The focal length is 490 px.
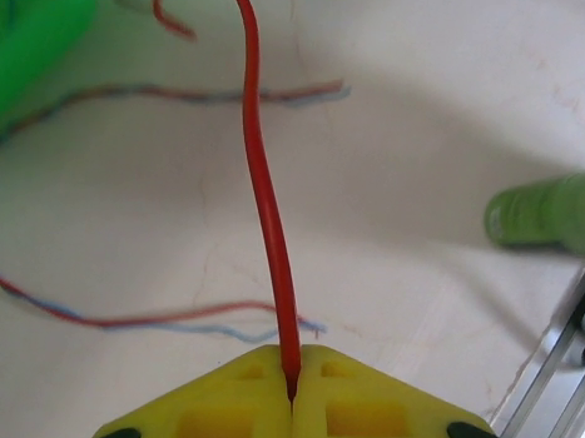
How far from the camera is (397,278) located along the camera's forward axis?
1.157ft

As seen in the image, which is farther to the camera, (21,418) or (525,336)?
(525,336)

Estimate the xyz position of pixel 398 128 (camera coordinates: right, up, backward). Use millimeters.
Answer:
(78, 67, -360)

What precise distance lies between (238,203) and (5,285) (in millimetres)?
164

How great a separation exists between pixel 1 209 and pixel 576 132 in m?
0.421

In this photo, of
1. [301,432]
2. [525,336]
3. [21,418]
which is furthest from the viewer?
[525,336]

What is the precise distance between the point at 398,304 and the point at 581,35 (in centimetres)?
25.8

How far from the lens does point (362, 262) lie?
351mm

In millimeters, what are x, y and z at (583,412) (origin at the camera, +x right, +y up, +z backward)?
(206, -137, -356)

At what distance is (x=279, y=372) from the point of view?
0.271ft

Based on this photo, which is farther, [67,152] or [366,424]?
[67,152]

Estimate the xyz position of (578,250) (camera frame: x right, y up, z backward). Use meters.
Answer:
(0.158, -0.017, -0.274)

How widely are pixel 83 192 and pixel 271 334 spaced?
0.530ft

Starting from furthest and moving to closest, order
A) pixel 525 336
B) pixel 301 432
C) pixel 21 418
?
pixel 525 336
pixel 21 418
pixel 301 432

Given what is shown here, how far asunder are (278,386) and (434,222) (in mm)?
300

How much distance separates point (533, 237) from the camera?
0.305 metres

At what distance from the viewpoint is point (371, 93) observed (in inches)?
14.17

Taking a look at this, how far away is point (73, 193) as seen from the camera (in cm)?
33.3

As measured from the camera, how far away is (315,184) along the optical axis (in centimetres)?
35.1

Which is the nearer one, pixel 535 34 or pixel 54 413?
pixel 54 413

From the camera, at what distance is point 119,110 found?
34.0cm

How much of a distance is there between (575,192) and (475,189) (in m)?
0.102

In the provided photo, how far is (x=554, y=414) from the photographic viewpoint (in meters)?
0.352
